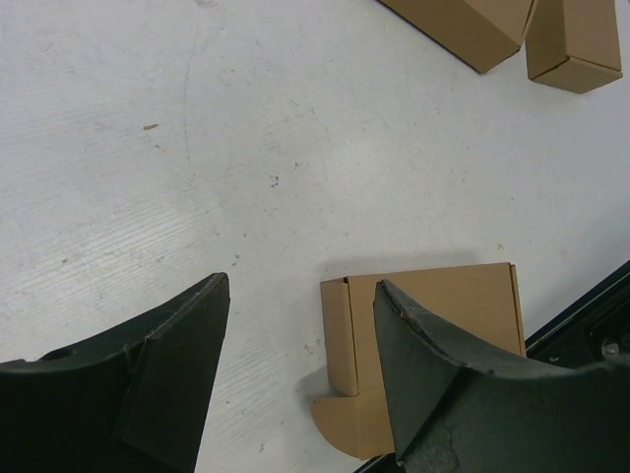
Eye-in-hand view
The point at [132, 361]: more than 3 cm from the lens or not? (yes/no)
yes
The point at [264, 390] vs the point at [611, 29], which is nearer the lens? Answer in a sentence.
Between the point at [611, 29] and the point at [264, 390], the nearer to the camera turns out to be the point at [264, 390].
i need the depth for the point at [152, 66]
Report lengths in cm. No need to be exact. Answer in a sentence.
From where the picture was taken, the point at [152, 66] is about 32 cm away.
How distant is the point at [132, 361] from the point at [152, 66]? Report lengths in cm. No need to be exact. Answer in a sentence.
The straight-line distance between the point at [152, 66] and the point at [132, 361] is 32 cm.
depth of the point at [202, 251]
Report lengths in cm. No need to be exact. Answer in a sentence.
The camera is separated from the point at [202, 251] by 32 cm.
